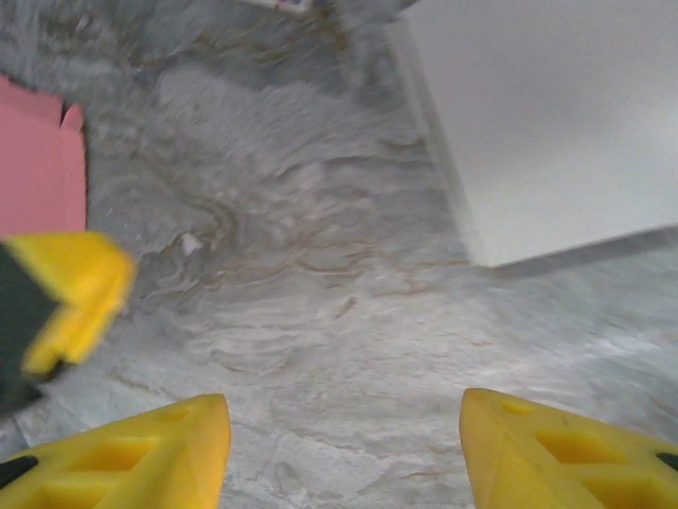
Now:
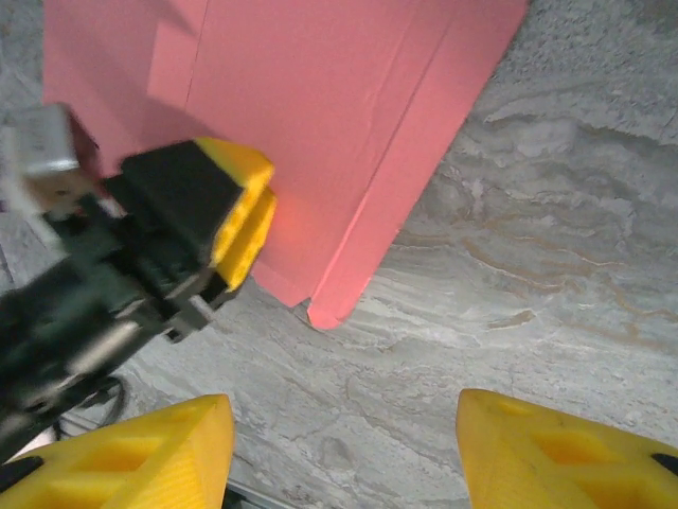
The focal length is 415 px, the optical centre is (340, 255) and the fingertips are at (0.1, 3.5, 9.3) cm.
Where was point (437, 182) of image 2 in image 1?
[265, 226]
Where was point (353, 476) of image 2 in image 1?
[306, 493]
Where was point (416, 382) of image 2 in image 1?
[313, 384]
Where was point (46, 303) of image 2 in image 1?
out of view
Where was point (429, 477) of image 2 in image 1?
[354, 466]
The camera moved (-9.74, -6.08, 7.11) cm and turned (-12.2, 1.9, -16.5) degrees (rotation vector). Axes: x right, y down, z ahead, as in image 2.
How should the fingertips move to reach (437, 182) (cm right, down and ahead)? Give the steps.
Same point in image 1: (265, 226)
Lens distortion: small
With the camera's turn undone = (265, 226) rotated by (12.2, -1.9, 16.5) degrees = (272, 112)
Parallax in x = 272 - 437 = -165 px
Pixels from centre = 272 - 340 = -68 px
Depth = (focal length * move right - pixels from centre * move ahead) / parallax = (415 * (-9.74) - (-68) * 7.11) / (-165) = (-4042.1 - (-483.48)) / (-165) = -3558.62 / (-165) = 21.6 cm
Right of the camera = (x - centre x) * depth / focal length = (437 - 340) * 21.6 / 415 = 5.0 cm
Down from the camera = (y - centre y) * depth / focal length = (182 - 255) * 21.6 / 415 = -3.8 cm
Offset = (right, down, depth) - fingertips = (5.0, -3.8, 21.6) - (0.1, 3.5, 9.3) = (4.9, -7.3, 12.3) cm
Between the fingers? no
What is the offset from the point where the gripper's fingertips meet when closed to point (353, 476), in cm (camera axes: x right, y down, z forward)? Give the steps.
Same point in image 1: (306, 493)
Lens distortion: small
With the camera's turn undone = (306, 493) rotated by (12.2, -1.9, 16.5) degrees = (247, 370)
Parallax in x = 247 - 353 = -106 px
Pixels from centre = 247 - 340 = -93 px
Depth = (focal length * move right - pixels from centre * move ahead) / parallax = (415 * (-9.74) - (-93) * 7.11) / (-106) = (-4042.1 - (-661.23)) / (-106) = -3380.87 / (-106) = 31.9 cm
Right of the camera ~ 1.0 cm
Down from the camera ~ 17.2 cm
Offset = (right, down, depth) - fingertips = (1.0, 17.2, 31.9) - (0.1, 3.5, 9.3) = (0.9, 13.7, 22.6) cm
Between the fingers? no
